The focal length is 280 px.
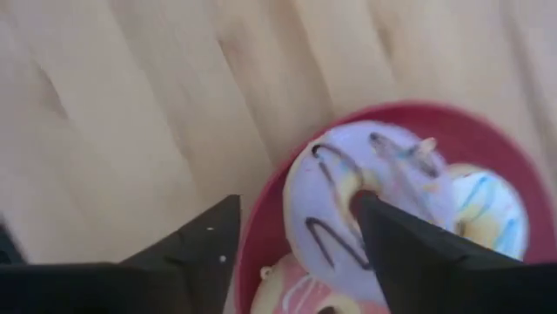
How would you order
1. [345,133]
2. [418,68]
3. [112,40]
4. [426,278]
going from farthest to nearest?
[418,68], [112,40], [345,133], [426,278]

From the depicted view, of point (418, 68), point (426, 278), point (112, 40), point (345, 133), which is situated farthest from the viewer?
point (418, 68)

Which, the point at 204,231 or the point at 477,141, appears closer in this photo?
the point at 204,231

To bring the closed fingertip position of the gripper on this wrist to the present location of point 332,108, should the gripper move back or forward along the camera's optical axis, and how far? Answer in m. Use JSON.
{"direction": "forward", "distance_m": 0.060}

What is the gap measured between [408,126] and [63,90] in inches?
7.28

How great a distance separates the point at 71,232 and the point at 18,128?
6.0cm

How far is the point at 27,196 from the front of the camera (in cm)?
14.9

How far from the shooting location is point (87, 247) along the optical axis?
0.15 m

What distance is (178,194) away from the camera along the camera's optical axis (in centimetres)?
16.0

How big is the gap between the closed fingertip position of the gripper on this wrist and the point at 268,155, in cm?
6.2

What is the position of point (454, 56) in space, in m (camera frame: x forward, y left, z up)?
(0.178, -0.112, 0.065)

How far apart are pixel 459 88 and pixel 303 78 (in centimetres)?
10.2

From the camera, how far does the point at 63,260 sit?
0.15m

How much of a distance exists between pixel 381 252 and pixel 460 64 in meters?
0.15

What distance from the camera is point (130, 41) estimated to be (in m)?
0.15

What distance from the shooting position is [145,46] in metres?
0.15

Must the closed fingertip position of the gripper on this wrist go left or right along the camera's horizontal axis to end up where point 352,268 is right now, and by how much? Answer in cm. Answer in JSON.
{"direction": "right", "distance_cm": 1.9}

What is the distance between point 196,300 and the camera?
0.06 m

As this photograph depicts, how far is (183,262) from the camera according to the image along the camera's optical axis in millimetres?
58

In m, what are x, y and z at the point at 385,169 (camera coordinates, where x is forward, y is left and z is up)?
(0.114, -0.044, -0.004)

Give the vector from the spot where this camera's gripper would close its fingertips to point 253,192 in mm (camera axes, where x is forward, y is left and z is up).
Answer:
(57, 25, -1)

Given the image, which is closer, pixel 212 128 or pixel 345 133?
pixel 345 133

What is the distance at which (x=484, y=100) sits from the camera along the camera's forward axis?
0.602 feet

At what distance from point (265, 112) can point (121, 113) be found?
0.257ft

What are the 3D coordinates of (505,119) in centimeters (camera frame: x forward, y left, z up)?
(18.7, -15.1, 2.6)

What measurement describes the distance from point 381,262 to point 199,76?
128 millimetres

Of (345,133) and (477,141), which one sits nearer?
(345,133)
